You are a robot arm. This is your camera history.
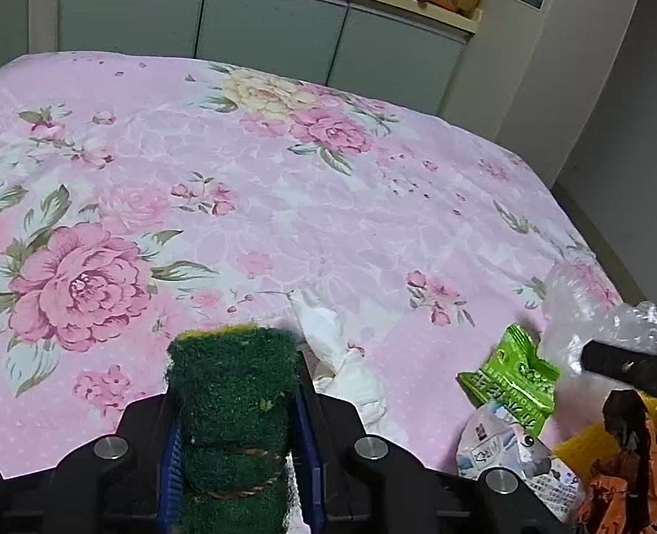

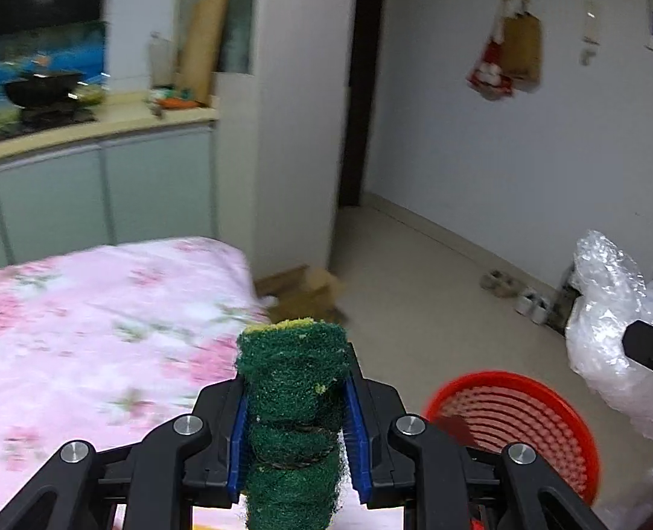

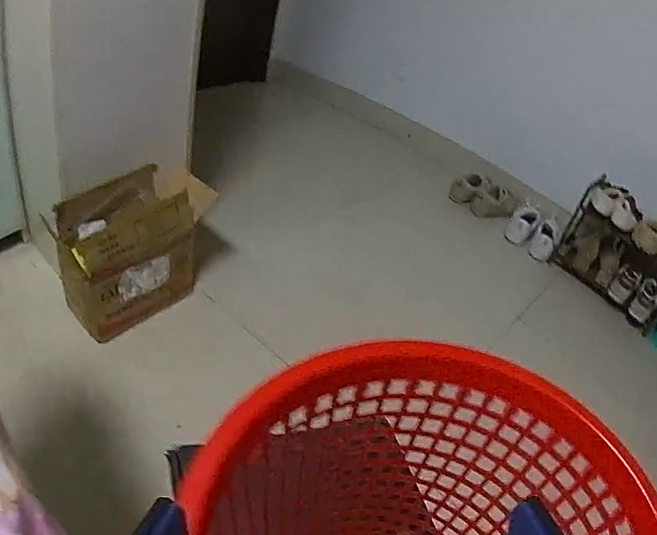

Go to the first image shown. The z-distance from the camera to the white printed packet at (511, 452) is 17.8cm.
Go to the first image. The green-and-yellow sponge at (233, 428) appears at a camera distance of 8.3cm.
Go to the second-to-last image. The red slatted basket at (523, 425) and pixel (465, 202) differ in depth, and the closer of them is the red slatted basket at (523, 425).
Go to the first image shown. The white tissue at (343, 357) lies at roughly 19.4cm from the camera.
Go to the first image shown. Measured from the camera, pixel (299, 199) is 30.3cm away.
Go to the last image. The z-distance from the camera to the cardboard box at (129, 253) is 95.2cm.
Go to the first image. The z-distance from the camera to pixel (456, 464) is 19.8cm.
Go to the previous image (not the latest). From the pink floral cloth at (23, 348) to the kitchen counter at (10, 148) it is 84.1cm.
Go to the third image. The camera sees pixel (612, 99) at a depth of 145.9cm.
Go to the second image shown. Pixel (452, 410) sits 36.7cm from the camera.
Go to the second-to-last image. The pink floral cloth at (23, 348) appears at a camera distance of 27.8cm.
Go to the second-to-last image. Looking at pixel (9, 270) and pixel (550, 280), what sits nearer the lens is pixel (9, 270).
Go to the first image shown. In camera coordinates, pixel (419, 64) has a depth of 113.4cm.
